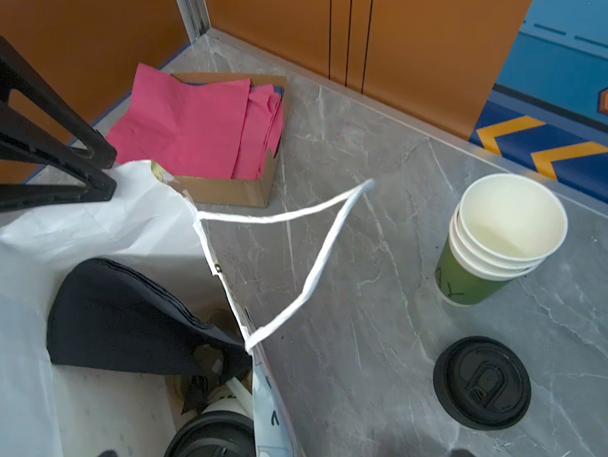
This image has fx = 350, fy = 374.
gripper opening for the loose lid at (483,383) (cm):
9.1
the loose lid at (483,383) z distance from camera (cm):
35.4
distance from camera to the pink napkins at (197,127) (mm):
554
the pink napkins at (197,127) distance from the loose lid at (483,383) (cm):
51.4
